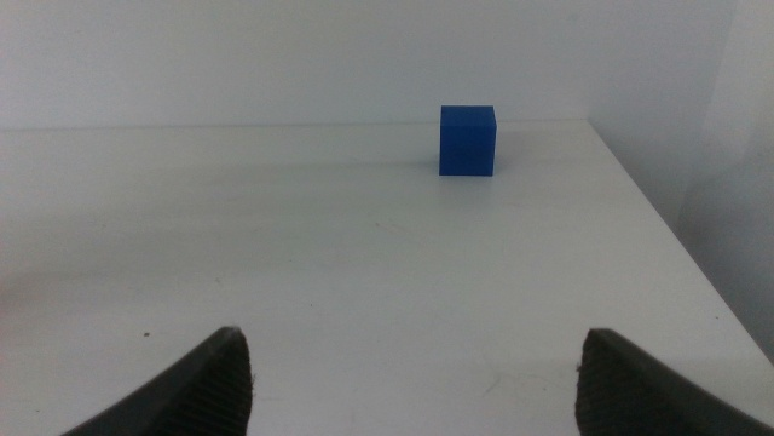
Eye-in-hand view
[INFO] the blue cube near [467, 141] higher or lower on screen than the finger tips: higher
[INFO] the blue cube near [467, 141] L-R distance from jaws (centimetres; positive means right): 6.6
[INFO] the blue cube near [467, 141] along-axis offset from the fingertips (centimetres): 39.2
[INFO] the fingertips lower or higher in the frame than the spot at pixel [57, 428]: higher
